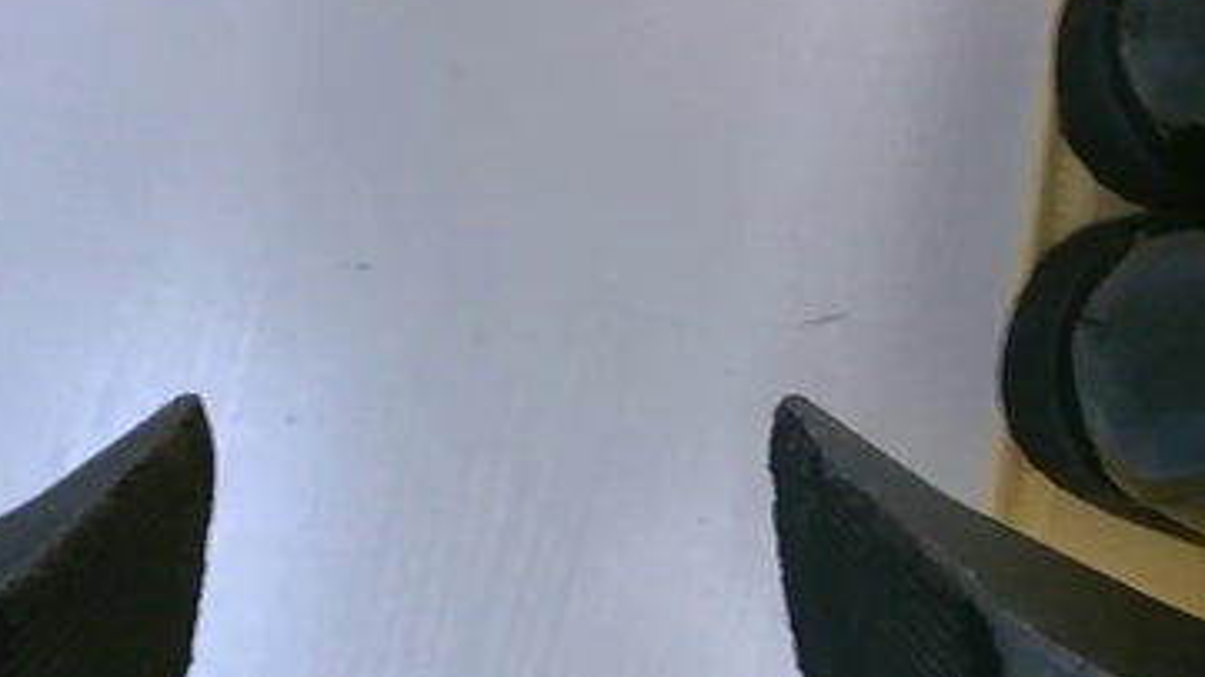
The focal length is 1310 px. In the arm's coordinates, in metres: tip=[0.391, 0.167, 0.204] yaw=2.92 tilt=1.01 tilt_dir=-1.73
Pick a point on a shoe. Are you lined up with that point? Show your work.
Shoe: pixel (1183, 361)
Where the gripper would land if it went straight down: (567, 430)
Gap right in the picture ≈ 0.124 m
Gap up in the picture ≈ 0.011 m
Picture right, in the arm's axes = (cos(yaw), sin(yaw)) = (cos(2.92), sin(2.92)) = (-0.976, 0.220)
Picture up, in the arm's axes = (-sin(yaw), cos(yaw)) = (-0.220, -0.976)
Move = gap right × picture right + gap up × picture up = 0.124 × (-0.976, 0.220) + 0.011 × (-0.220, -0.976) = (-0.123, 0.017) m
Target = tip + move = (0.391, 0.167) + (-0.123, 0.017) = (0.268, 0.184) m
Distance to move = √((-0.123)² + 0.017²) = 0.124 m
Lined up (within 0.02 m)? 0.124 ≥ 0.02, so no
